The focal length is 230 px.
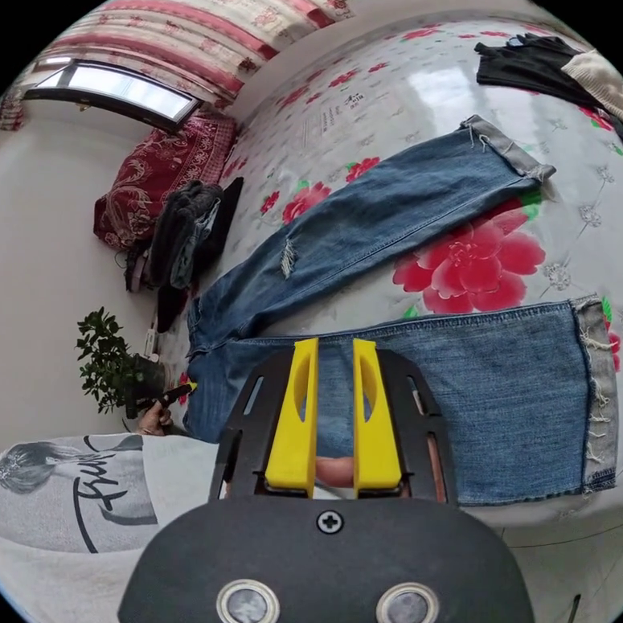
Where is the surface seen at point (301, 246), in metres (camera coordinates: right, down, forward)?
(-0.021, -0.135, 0.464)

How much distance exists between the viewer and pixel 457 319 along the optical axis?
0.732ft

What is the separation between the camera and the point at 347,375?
31.5 cm

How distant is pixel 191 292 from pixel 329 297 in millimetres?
802

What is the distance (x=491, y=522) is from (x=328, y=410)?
0.27 m

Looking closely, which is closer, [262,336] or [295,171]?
[262,336]

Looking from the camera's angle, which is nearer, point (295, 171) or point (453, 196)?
point (453, 196)

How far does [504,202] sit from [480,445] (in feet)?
1.02

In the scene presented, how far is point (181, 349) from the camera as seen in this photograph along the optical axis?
0.89 metres

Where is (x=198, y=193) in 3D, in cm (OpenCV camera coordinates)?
(-40.1, -43.1, 70.8)

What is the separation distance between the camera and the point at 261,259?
54.9cm

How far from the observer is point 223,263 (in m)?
0.77

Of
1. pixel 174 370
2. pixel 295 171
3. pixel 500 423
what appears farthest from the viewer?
pixel 174 370

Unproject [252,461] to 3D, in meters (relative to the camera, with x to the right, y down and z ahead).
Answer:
(-0.019, 0.046, 0.059)

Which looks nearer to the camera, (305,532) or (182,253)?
(305,532)

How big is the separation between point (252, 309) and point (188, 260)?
1.379ft

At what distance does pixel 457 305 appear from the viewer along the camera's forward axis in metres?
0.24

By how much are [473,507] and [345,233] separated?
0.45 metres

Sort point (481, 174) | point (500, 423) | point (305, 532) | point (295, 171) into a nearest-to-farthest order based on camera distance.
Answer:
point (305, 532)
point (500, 423)
point (481, 174)
point (295, 171)

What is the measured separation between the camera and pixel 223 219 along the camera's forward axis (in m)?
0.80

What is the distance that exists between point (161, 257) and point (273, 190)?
0.46 metres

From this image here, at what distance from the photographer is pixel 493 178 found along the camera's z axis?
24.1cm

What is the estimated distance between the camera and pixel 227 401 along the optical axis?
0.50 metres
